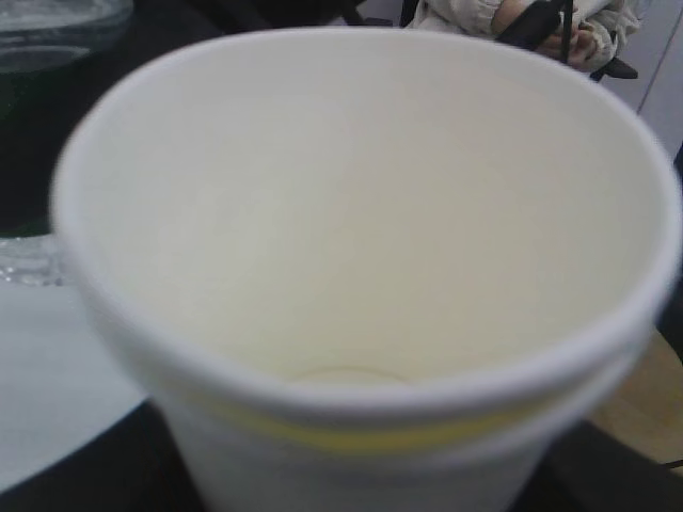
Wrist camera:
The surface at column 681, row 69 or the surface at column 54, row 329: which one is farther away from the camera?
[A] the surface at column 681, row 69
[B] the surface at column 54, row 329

A

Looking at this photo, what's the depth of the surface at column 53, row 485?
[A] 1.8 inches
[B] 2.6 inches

B

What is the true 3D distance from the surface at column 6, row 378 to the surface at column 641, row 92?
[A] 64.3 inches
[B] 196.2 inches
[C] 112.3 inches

A

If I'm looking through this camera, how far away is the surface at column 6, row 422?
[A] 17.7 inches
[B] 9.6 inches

B

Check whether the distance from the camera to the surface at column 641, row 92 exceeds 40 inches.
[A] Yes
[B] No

A

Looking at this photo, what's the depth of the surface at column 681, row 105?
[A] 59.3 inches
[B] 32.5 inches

A

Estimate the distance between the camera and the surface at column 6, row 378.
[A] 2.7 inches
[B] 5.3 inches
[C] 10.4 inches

C

